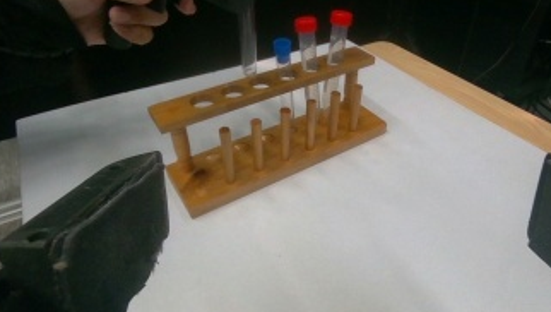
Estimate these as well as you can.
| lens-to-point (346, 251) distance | 30.8 cm |
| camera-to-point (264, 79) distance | 36.9 cm |
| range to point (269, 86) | 35.7 cm |
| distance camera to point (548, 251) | 8.0 cm |
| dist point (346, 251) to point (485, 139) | 23.7 cm |
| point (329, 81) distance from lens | 40.2 cm |
